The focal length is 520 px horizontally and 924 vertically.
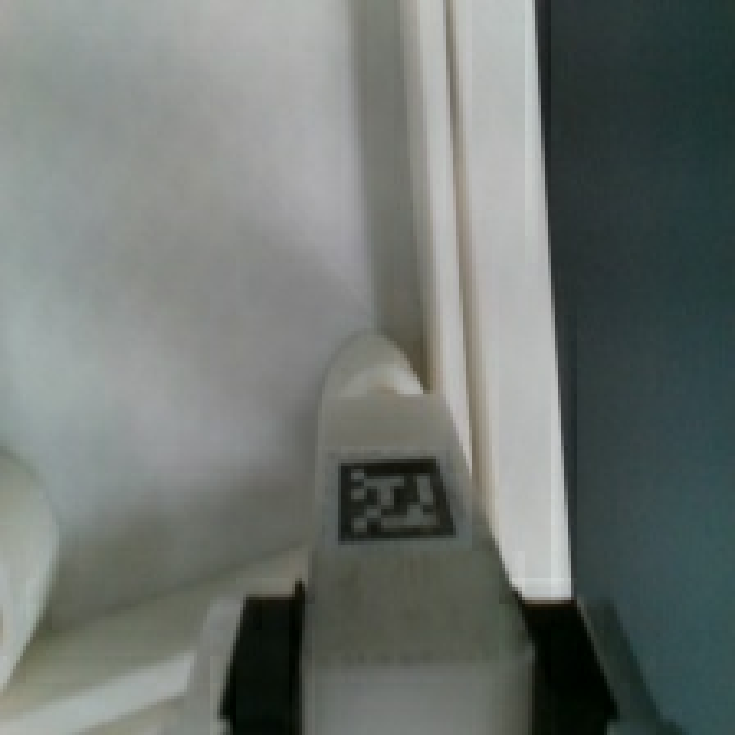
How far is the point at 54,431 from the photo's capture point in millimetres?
156

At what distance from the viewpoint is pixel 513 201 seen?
13.5cm

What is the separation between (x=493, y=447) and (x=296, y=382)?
6.1 cm

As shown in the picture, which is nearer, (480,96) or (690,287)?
(480,96)

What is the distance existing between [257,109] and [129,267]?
46 mm

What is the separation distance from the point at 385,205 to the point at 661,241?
9.3 centimetres

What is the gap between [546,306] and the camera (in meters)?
0.14

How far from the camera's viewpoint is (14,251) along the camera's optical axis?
14.9cm

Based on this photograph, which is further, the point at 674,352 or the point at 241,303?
the point at 674,352

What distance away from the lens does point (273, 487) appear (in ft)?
0.54

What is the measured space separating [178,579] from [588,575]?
139mm

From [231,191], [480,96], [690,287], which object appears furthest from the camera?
[690,287]

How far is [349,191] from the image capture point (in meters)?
0.16

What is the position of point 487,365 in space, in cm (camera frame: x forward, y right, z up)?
(14.0, 3.1, -0.1)

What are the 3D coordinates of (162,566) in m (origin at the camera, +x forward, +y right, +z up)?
(0.165, -0.067, -0.036)

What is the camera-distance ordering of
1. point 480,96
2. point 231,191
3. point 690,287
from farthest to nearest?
point 690,287, point 231,191, point 480,96

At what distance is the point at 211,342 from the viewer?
0.518 feet

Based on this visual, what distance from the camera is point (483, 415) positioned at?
5.57 inches

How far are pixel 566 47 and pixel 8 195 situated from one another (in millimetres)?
166

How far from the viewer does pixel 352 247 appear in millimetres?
159

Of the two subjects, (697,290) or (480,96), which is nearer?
(480,96)

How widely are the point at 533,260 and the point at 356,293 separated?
0.05m

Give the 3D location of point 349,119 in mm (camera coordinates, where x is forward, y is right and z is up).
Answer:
(155, -7, 41)
